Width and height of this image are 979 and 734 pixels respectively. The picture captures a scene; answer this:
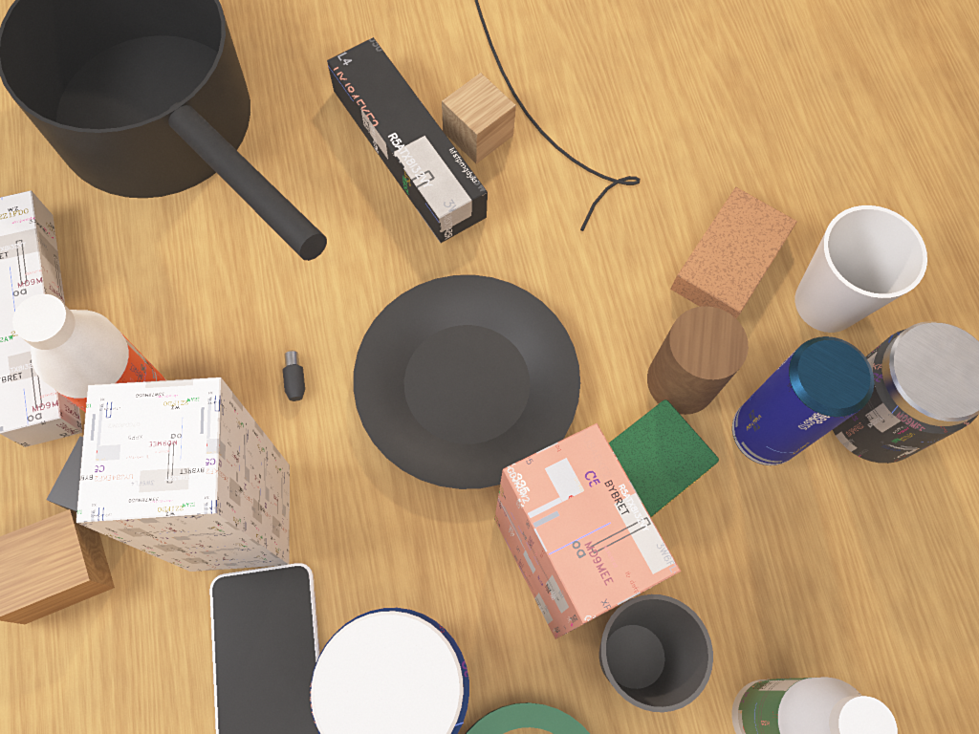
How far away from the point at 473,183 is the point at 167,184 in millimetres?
249

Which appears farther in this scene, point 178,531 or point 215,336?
point 215,336

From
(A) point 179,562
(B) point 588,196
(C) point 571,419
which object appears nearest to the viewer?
(A) point 179,562

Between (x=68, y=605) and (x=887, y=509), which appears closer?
(x=68, y=605)

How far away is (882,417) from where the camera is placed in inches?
23.62

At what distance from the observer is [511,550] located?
0.62m

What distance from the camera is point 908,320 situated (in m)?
0.71

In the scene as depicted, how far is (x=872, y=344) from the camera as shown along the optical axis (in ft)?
2.30

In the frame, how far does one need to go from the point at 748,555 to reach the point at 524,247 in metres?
0.29

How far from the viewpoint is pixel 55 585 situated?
22.77 inches

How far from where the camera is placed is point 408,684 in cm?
47.3

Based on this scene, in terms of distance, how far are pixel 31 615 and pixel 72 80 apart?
0.45 metres

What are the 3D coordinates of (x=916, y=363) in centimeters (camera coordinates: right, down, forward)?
(27.9, -0.2, 58.0)

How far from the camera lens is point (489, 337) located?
2.262 ft

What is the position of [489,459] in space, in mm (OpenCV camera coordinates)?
(0, 68, 649)

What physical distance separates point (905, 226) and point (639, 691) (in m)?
0.38

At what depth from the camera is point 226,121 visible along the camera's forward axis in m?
0.71

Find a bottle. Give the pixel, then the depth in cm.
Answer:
(77, 349), 53.3 cm
